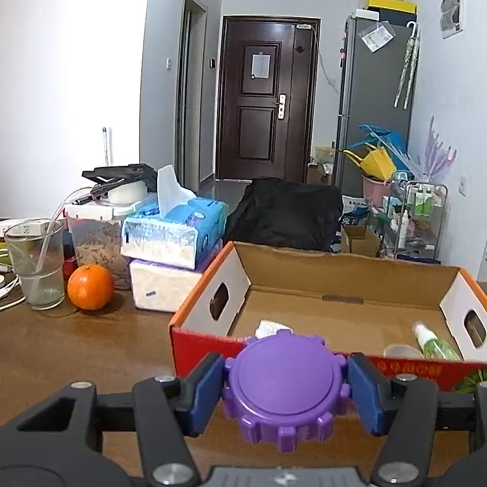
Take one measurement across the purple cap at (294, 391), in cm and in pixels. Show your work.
True span ~ 4.4 cm
Edges: (226, 384), (348, 397)
Span in pixels = sqrt((348 - 226)**2 + (397 - 384)**2) = 123 px
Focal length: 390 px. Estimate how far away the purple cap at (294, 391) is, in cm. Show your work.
Depth = focal length * true span / span in pixels = 390 * 4.4 / 123 = 14.0 cm
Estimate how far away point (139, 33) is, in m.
2.187
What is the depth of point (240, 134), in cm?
458.5
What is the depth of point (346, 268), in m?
0.523
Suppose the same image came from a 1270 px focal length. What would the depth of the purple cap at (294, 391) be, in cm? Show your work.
Depth = focal length * true span / span in pixels = 1270 * 4.4 / 123 = 45.4 cm
